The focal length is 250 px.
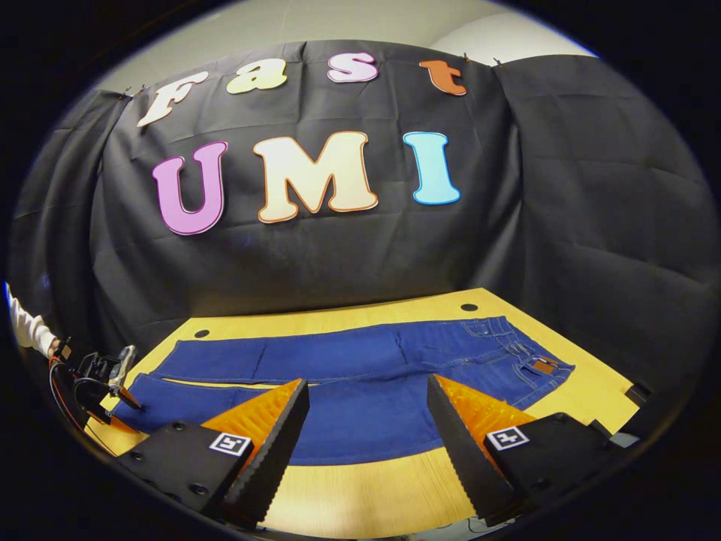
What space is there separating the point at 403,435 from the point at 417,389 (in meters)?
0.120

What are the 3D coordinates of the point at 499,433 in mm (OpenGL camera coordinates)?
(55, -74, -62)

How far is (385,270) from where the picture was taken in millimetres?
832

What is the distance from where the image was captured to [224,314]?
2.540 feet

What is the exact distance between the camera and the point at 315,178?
699mm

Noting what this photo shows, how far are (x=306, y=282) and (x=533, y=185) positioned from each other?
3.481 ft

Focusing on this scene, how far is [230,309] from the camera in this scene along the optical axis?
2.531 feet

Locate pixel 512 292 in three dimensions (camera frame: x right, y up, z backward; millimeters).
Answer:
(723, -115, -979)

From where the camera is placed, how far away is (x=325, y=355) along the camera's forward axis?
21.29 inches

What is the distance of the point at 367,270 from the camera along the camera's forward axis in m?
0.818

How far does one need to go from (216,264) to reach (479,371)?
2.709ft

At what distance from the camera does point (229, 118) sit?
0.571 meters

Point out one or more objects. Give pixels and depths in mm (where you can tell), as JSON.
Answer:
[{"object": "waist", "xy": [524, 353], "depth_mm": 421}, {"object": "jeans", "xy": [366, 376], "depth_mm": 453}, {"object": "tabletop", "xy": [366, 482]}]

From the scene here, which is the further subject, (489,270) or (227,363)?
(489,270)

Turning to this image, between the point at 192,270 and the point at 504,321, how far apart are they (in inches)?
39.93

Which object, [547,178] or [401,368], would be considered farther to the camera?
[547,178]

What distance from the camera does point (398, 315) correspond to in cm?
74.9

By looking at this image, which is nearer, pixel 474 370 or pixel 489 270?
pixel 474 370
